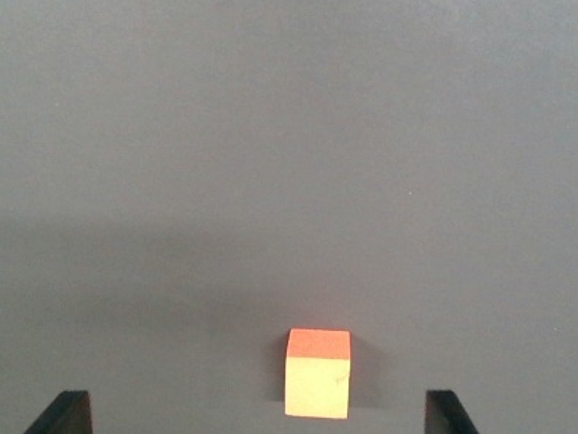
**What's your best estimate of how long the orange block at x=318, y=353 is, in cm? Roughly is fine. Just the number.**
8

